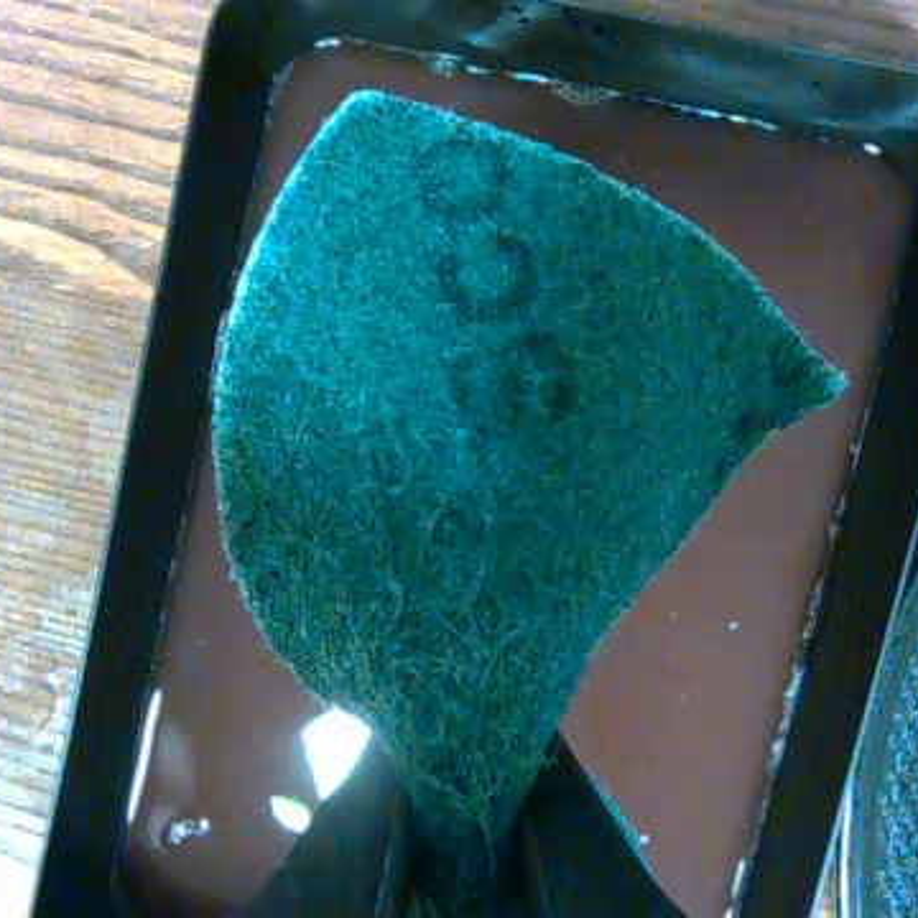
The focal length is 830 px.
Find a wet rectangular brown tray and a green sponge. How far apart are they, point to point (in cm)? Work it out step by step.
Wet rectangular brown tray: pixel (827, 156), depth: about 21.4 cm
Green sponge: pixel (516, 365), depth: about 7.5 cm
Difference in the image plane: about 11.4 cm
Depth difference = 21.4 - 7.5 = 13.9 cm
Straight-line distance = sqrt(difference in the image plane^2 + depth difference^2) = sqrt(11.4^2 + 13.9^2) = 18.0 cm
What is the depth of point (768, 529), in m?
0.22
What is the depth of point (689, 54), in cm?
19.6
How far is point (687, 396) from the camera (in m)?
0.08
